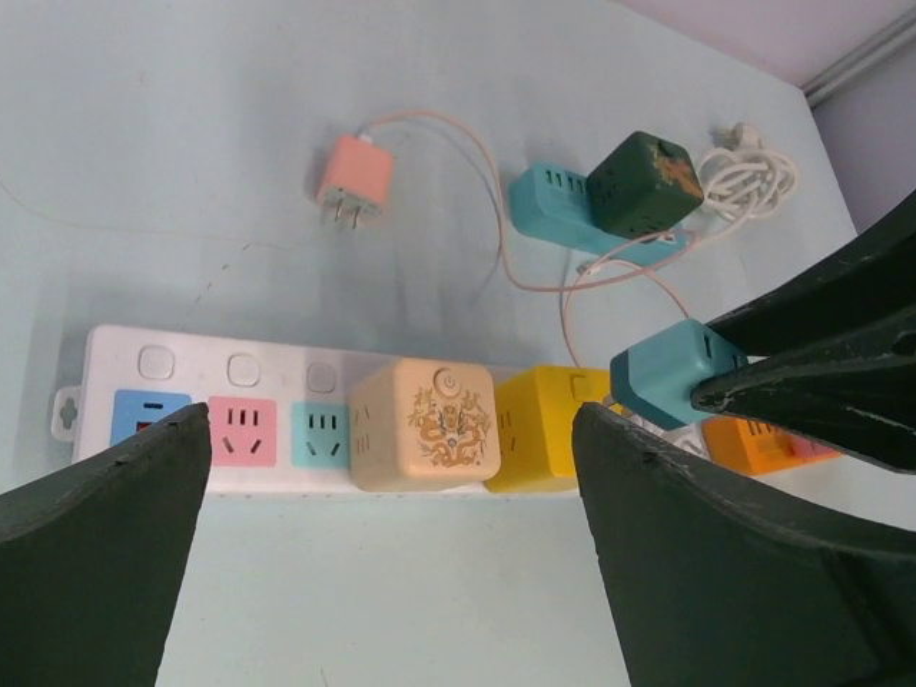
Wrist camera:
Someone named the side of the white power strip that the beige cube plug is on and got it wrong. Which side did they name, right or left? left
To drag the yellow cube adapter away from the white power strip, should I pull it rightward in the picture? yes
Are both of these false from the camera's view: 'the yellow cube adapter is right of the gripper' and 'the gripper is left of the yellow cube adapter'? no
